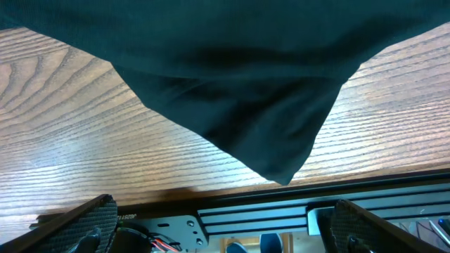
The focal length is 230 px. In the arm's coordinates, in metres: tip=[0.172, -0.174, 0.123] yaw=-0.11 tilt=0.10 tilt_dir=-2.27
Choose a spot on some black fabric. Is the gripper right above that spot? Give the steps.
Black fabric: pixel (238, 66)
Spot straight below the gripper: (234, 89)
Error right in the image ≈ 0.003 m
Error up in the image ≈ 0.022 m
Image right, in the arm's axes = (cos(yaw), sin(yaw)) = (cos(-0.11), sin(-0.11)) = (0.994, -0.110)
Image up, in the arm's axes = (-sin(yaw), cos(yaw)) = (0.110, 0.994)
Move = error right × image right + error up × image up = 0.003 × (0.994, -0.110) + 0.022 × (0.110, 0.994) = (0.005, 0.022) m
Target = tip + move = (0.172, -0.174) + (0.005, 0.022) = (0.177, -0.152) m
Length of the move = √(0.005² + 0.022²) = 0.023 m
Lined up (within 0.02 m)? 0.023 ≥ 0.02, so no
